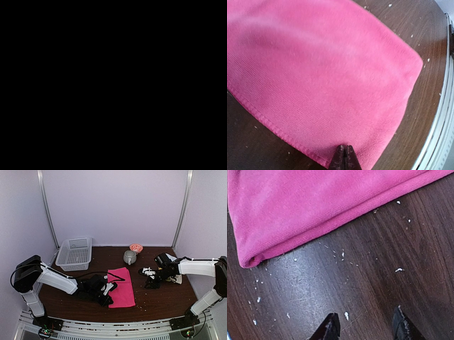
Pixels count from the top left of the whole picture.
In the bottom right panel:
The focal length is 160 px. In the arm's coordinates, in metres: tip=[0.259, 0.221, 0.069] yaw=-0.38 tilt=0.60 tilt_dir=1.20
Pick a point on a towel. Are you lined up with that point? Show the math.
Towel: pixel (347, 171)
Going straight down, the gripper lands at: (366, 300)
Offset right in the picture ≈ -0.016 m
Offset up in the picture ≈ 0.125 m
Picture right, in the arm's axes = (cos(yaw), sin(yaw)) = (cos(-0.38), sin(-0.38)) = (0.929, -0.371)
Picture up, in the arm's axes = (-sin(yaw), cos(yaw)) = (0.371, 0.929)
Move = offset right × picture right + offset up × picture up = -0.016 × (0.929, -0.371) + 0.125 × (0.371, 0.929) = (0.032, 0.122) m
New position = tip + move = (0.259, 0.221) + (0.032, 0.122) = (0.291, 0.343) m
Length of the move = √(0.032² + 0.122²) = 0.126 m
Lined up (within 0.02 m)? 0.126 ≥ 0.02, so no
